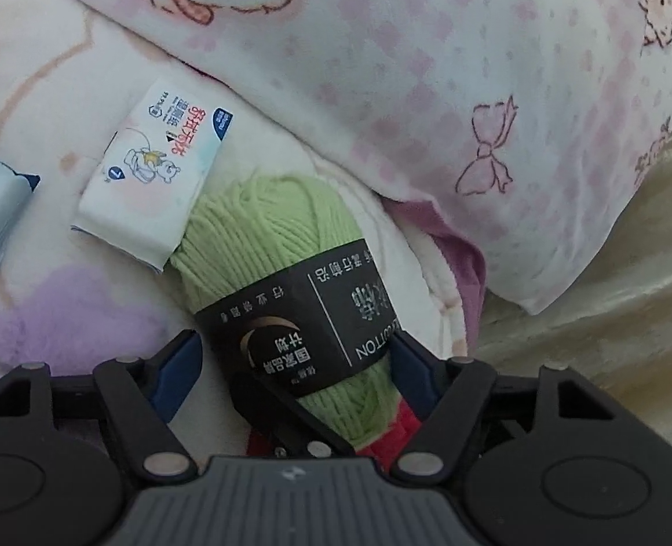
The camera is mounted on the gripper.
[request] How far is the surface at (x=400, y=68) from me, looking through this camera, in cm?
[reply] 23.1 centimetres
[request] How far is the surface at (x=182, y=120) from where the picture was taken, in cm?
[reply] 17.1 centimetres
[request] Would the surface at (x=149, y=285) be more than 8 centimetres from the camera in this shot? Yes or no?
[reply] yes
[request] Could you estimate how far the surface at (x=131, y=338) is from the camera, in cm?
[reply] 12.4 centimetres
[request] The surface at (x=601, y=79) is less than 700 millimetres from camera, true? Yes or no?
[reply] yes
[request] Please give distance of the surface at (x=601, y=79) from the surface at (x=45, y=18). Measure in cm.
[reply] 38.2 centimetres
